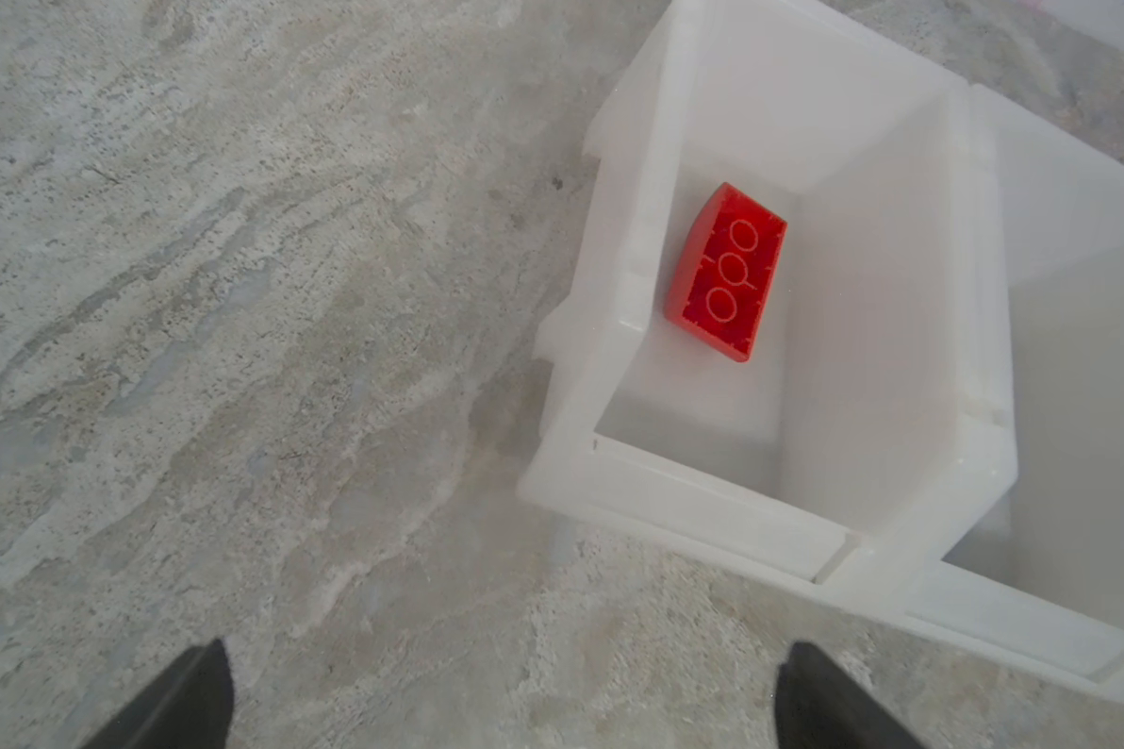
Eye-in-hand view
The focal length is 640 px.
How much is the width of the red lego? Reply in plain English.
A grasp on the red lego requires a jaw opening of about 37 millimetres.

Roughly how long would you say the red lego is? Reply in plain English.
Lengthwise, the red lego comes in at around 63 millimetres.

For this image, determine the depth of the red lego. Reply in plain English.
The red lego is at a depth of 256 millimetres.

